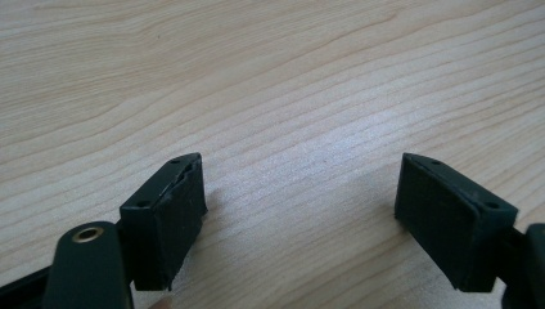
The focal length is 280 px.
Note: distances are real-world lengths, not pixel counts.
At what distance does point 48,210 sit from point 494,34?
0.23 meters

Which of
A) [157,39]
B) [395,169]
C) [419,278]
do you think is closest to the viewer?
[419,278]

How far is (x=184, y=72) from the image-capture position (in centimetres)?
13.9

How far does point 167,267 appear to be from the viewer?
0.218 ft

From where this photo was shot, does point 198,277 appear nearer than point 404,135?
Yes

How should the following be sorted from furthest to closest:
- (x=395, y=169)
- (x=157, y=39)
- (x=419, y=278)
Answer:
(x=157, y=39), (x=395, y=169), (x=419, y=278)

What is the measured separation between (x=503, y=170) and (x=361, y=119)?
2.32 inches

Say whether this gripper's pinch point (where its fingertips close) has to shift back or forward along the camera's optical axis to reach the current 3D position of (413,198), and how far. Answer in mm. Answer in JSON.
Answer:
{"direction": "back", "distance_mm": 32}

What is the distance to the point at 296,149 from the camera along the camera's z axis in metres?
0.12

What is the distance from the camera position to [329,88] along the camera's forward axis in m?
0.13

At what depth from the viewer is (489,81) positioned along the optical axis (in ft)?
0.44

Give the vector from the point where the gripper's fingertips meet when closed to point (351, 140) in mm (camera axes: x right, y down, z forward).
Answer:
(24, -13, 5)

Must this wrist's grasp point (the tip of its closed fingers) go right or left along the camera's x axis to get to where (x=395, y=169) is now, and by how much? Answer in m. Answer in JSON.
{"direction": "right", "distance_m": 0.040}

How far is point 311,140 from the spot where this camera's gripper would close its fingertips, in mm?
16

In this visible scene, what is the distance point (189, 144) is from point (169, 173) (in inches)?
1.68

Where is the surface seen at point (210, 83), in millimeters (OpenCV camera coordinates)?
(-30, -35, 135)

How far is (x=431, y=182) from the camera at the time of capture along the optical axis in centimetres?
7.5

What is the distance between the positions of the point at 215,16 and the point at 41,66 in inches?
3.70

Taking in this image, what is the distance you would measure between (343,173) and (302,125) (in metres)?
0.03

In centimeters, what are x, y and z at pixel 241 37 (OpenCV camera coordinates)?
(-1.7, -6.3, 15.1)

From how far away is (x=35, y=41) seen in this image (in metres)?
0.15

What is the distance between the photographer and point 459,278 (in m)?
0.07

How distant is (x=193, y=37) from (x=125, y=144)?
7.1 cm

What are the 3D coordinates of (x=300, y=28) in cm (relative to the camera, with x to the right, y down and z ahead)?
(1.5, -7.0, 15.5)

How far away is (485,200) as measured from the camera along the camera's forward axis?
0.06 meters

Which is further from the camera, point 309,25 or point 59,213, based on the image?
point 309,25

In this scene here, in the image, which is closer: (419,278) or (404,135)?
(419,278)
